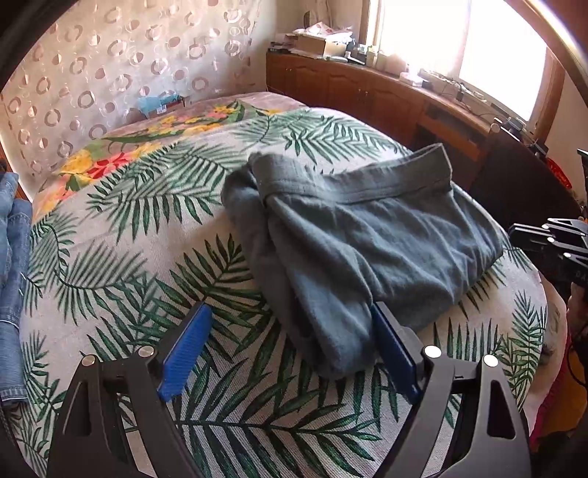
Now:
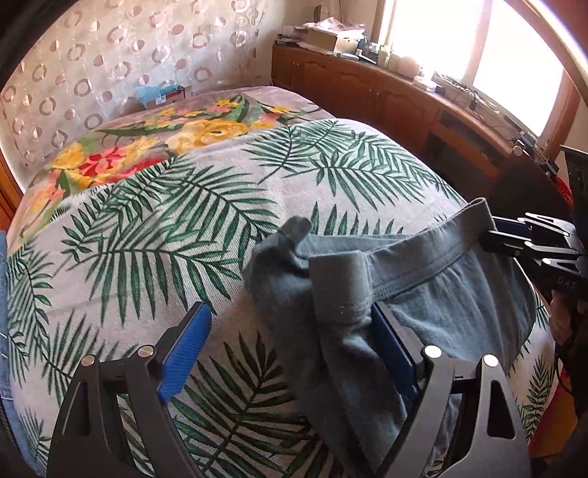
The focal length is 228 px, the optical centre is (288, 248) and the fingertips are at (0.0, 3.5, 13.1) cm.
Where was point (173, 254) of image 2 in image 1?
[175, 194]
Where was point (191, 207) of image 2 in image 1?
[190, 169]
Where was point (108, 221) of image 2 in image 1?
[126, 184]
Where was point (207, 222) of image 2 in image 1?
[201, 176]
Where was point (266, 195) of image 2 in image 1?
[245, 158]
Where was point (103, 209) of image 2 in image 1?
[122, 177]
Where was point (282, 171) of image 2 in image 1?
[259, 144]
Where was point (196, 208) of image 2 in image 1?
[193, 169]
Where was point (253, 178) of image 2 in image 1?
[237, 149]
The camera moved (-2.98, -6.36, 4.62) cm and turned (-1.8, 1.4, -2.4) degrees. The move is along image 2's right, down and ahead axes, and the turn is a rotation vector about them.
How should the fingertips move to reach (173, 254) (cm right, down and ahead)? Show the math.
In image 1: (175, 194)
Lens distortion: too large to triangulate
Depth by eye ≈ 13.8 cm
Right of the camera ≈ -7.7 cm
Down from the camera ≈ 0.5 cm
From the fingertips = (right, down, depth) - fingertips = (-7.7, 0.5, 13.8) - (0.0, 3.5, 13.1) = (-7.7, -3.0, 0.7) cm
Would closing now pinch that exact spot? no
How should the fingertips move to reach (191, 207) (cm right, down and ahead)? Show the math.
In image 1: (190, 169)
Lens distortion: too large to triangulate
Depth by eye ≈ 16.4 cm
Right of the camera ≈ -7.6 cm
Down from the camera ≈ -3.1 cm
From the fingertips = (right, down, depth) - fingertips = (-7.6, -3.1, 16.4) - (0.0, 3.5, 13.1) = (-7.6, -6.6, 3.3) cm
Would closing now pinch that exact spot? no
